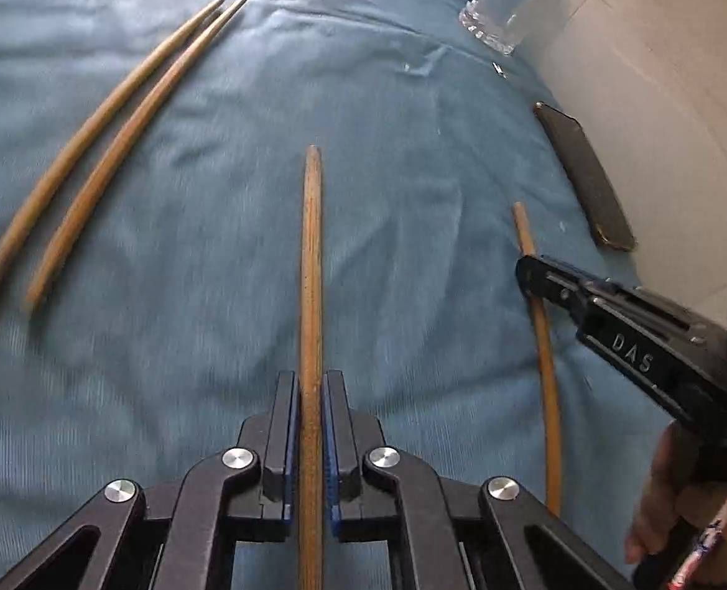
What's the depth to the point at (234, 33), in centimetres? 18.3 cm.
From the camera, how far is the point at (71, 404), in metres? 0.091 m.
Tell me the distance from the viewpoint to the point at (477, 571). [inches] 2.3 in.
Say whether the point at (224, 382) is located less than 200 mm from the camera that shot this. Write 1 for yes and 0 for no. 1
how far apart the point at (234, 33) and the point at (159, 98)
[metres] 0.082 m.
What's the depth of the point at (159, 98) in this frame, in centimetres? 14.1 cm.
